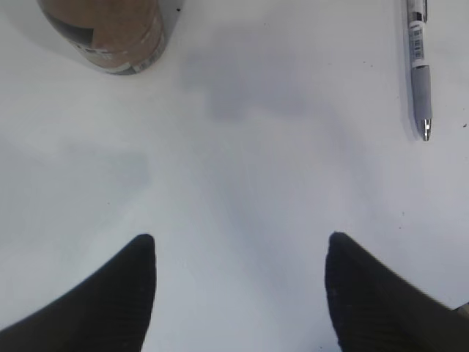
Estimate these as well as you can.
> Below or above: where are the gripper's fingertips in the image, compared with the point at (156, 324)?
above
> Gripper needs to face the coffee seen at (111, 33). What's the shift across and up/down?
64 millimetres to the left; 69 millimetres up
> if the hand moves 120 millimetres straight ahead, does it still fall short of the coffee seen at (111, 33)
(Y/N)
N
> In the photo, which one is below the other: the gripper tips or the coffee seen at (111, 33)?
the gripper tips
